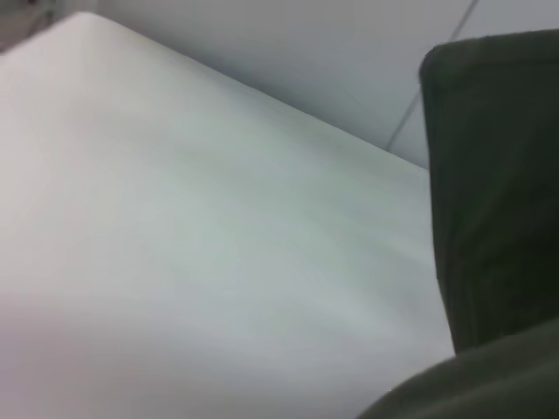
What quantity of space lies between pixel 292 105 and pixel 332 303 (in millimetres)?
379

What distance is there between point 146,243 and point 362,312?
0.15 m

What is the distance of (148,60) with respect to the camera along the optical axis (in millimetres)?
552

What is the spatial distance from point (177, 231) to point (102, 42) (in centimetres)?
30.0

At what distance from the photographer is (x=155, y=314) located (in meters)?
0.26

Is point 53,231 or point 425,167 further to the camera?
point 425,167

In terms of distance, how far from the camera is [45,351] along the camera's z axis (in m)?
0.22

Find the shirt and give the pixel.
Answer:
(489, 193)

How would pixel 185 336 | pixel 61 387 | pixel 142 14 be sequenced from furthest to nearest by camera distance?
1. pixel 142 14
2. pixel 185 336
3. pixel 61 387

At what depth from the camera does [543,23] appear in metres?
0.61

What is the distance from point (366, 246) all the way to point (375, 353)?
0.418ft

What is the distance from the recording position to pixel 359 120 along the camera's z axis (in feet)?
2.22

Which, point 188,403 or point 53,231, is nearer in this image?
point 188,403

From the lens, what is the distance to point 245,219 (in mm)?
377

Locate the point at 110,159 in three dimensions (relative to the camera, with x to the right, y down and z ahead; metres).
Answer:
(-0.118, -0.035, 0.361)

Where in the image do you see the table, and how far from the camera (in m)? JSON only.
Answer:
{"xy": [193, 243], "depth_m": 0.324}

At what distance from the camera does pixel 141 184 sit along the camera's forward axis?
353 millimetres

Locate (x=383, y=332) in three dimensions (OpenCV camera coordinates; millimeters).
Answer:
(62, 77, 339)

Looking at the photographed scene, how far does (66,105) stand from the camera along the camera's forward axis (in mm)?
394
